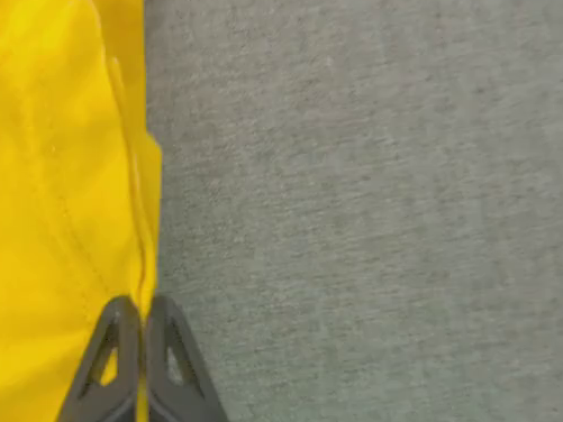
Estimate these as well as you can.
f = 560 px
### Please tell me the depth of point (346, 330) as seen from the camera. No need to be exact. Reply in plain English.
Relative to the camera, point (346, 330) sits at a depth of 13 cm.

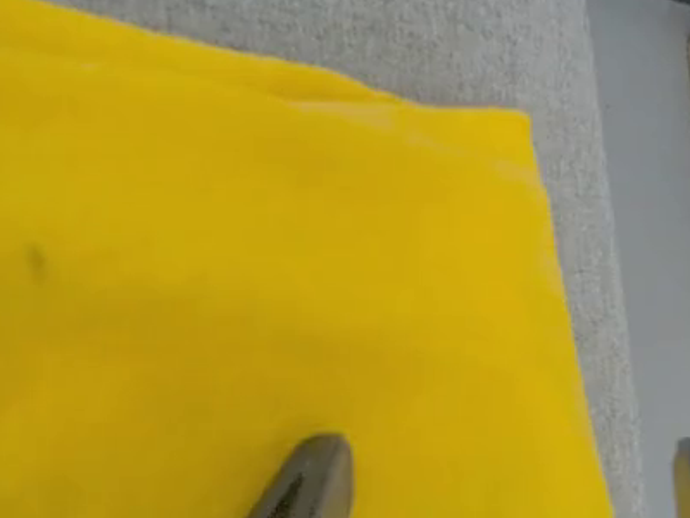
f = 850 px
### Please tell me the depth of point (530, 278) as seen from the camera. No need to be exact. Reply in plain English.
Relative to the camera, point (530, 278) sits at a depth of 13 cm.

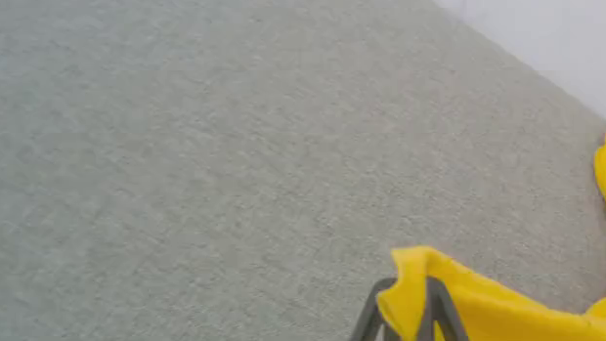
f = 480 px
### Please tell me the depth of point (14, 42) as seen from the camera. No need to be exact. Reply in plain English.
Relative to the camera, point (14, 42) sits at a depth of 25 cm.

